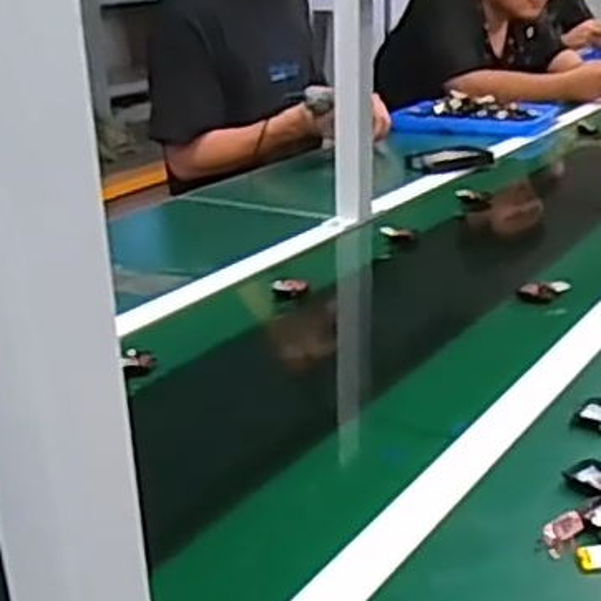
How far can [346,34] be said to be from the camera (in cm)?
126.6

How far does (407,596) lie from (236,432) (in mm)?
1339

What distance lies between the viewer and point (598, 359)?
899 millimetres

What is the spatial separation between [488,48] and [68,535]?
2.069 metres

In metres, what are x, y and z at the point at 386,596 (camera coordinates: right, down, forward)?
(0.052, 0.182, 0.579)

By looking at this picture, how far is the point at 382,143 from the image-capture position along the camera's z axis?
185.2cm

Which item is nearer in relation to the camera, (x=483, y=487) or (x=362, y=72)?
(x=483, y=487)

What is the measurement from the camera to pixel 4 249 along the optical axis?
33.2cm

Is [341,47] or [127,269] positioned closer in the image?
[127,269]

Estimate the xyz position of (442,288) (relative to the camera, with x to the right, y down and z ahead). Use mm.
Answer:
(342, -29, 2336)

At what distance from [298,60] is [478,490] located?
1267 millimetres

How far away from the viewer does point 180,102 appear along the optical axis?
1745 millimetres

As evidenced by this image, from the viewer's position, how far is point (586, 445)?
2.473ft

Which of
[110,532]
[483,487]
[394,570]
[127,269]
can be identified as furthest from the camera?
[127,269]

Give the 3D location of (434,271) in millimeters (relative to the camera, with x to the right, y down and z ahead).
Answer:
(319, -68, 2318)

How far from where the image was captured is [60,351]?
1.127ft

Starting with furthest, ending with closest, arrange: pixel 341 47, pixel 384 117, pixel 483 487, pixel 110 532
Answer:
1. pixel 384 117
2. pixel 341 47
3. pixel 483 487
4. pixel 110 532

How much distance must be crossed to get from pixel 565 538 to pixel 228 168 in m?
1.222

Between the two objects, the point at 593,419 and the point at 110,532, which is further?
the point at 593,419

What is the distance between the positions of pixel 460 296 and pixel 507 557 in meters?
1.770

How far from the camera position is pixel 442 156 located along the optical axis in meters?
1.606

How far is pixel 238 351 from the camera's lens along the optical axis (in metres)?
1.900

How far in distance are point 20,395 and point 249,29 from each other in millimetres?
1482
